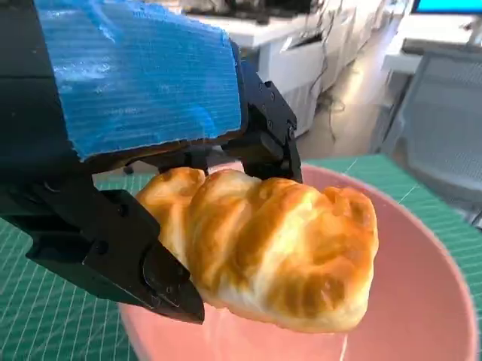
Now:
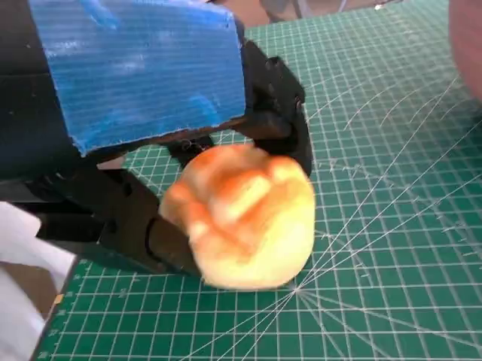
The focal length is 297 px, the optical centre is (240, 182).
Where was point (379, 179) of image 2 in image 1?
out of view
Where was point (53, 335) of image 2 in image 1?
out of view
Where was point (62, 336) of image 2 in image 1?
out of view
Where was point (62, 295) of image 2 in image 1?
out of view
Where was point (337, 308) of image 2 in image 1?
out of view
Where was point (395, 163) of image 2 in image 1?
out of view
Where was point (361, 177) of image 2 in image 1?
out of view
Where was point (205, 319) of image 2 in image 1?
out of view
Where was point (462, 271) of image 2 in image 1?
out of view
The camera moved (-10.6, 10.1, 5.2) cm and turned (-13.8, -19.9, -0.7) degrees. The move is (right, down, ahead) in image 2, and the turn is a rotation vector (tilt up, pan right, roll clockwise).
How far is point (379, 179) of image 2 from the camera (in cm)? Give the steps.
In image 1: out of view, so can't triangulate
Depth by eye ~ 17.6 cm
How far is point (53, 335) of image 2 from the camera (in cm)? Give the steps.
In image 1: out of view, so can't triangulate
Depth by eye ~ 14.5 cm
